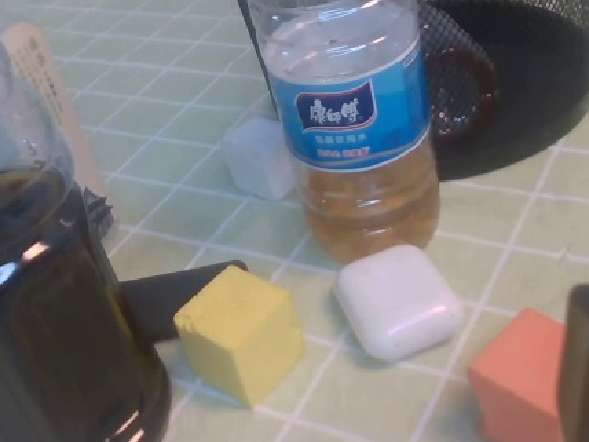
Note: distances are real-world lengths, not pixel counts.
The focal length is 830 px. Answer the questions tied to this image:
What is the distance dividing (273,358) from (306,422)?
1.25 inches

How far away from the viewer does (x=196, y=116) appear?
0.621 meters

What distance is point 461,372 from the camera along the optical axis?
1.259ft

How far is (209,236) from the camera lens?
501 mm

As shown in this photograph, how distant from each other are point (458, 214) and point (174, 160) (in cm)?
20.9

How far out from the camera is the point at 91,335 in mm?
328

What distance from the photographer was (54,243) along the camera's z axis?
0.293 m

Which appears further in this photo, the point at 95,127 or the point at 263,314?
the point at 95,127

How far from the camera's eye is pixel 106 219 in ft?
1.717

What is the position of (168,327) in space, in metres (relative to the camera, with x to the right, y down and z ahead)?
(-0.062, 0.052, 0.414)

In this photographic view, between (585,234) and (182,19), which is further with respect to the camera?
(182,19)

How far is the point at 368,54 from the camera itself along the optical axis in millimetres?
342

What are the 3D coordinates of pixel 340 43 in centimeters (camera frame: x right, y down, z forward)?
(1.9, -7.3, 33.9)

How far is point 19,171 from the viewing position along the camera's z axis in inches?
11.18

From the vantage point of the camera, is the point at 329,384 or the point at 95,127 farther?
the point at 95,127

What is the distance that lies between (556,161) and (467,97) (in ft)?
0.215

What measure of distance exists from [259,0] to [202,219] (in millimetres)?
204
